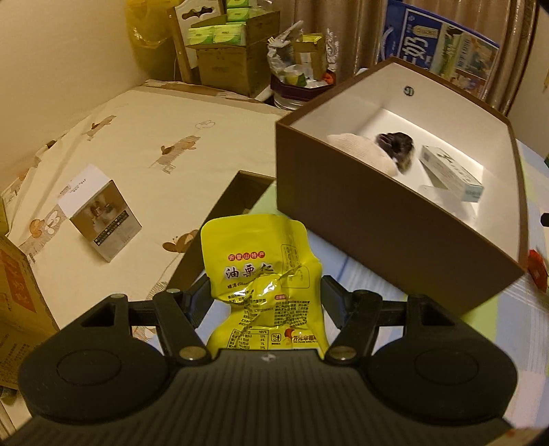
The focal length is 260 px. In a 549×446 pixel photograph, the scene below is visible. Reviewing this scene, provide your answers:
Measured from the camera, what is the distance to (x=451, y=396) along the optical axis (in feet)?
0.12

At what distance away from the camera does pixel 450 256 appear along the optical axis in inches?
6.31

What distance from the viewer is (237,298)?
121 mm

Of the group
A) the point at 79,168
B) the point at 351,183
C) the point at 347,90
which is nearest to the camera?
the point at 351,183

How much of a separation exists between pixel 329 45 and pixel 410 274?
159.7 centimetres

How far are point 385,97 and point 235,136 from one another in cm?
53.5

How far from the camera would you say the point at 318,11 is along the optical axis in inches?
45.60

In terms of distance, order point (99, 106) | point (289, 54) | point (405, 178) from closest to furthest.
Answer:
point (405, 178)
point (289, 54)
point (99, 106)

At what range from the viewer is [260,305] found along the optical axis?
0.12 meters

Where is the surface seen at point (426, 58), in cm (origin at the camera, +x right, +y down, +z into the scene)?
(32.9, -33.0, 37.9)

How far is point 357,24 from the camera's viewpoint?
1.11 meters

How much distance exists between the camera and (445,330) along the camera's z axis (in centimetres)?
6.1

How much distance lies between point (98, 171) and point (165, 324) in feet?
1.84

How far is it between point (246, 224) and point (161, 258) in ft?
1.63

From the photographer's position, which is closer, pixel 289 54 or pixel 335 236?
pixel 335 236

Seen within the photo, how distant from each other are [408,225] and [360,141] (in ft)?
0.37

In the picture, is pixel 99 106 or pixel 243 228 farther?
pixel 99 106

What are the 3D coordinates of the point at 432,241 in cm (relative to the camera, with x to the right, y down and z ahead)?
(12.5, 1.8, 16.6)

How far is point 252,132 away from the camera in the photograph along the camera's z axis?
0.84 m

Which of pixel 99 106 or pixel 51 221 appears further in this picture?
pixel 99 106

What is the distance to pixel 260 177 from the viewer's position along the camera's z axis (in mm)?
526

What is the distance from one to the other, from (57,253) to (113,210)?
310mm

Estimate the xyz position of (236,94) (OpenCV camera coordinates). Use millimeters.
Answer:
(-142, -538, 1025)
